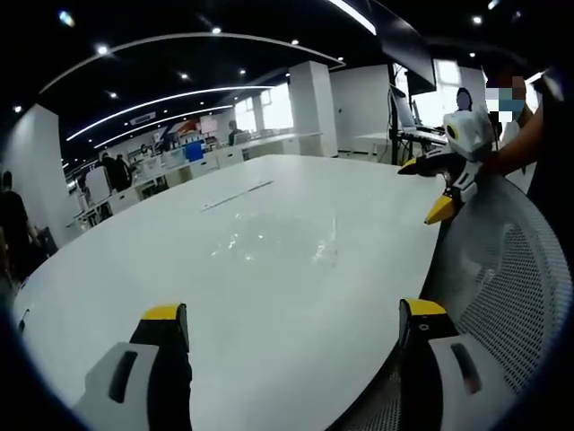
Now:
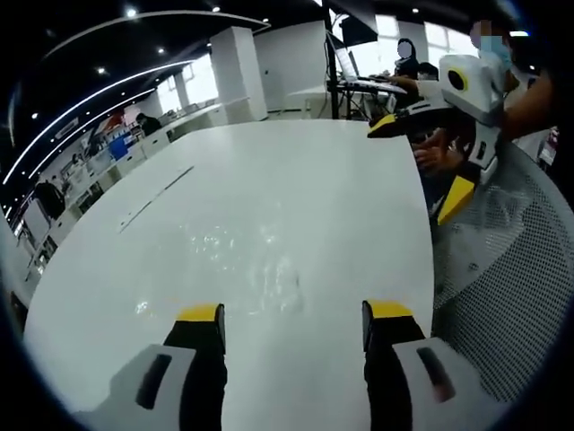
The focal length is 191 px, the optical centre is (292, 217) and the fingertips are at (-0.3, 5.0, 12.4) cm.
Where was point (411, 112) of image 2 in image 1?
[427, 156]
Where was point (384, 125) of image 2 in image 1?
[409, 165]
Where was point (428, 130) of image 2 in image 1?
[437, 169]
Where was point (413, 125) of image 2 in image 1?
[428, 166]
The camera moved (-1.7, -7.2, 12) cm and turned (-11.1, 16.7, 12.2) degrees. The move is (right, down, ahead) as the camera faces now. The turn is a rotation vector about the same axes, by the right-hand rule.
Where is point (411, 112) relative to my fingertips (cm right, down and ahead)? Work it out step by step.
Same point in image 1: (427, 156)
Lens distortion: too large to triangulate
Depth ~ 18.0 cm
Right of the camera ~ 14.9 cm
Down from the camera ~ -13.2 cm
From the fingertips = (right, down, depth) - fingertips = (14.9, -13.2, 18.0) - (-0.3, 5.0, 12.4) = (15.2, -18.2, 5.6) cm
Between the fingers? no
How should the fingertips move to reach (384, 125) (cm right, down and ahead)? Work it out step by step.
Same point in image 1: (409, 165)
Lens distortion: too large to triangulate
Depth ~ 20.6 cm
Right of the camera ~ 11.8 cm
Down from the camera ~ -11.9 cm
From the fingertips = (right, down, depth) - fingertips = (11.8, -11.9, 20.6) - (-0.3, 5.0, 12.4) = (12.1, -16.9, 8.2) cm
Between the fingers? no
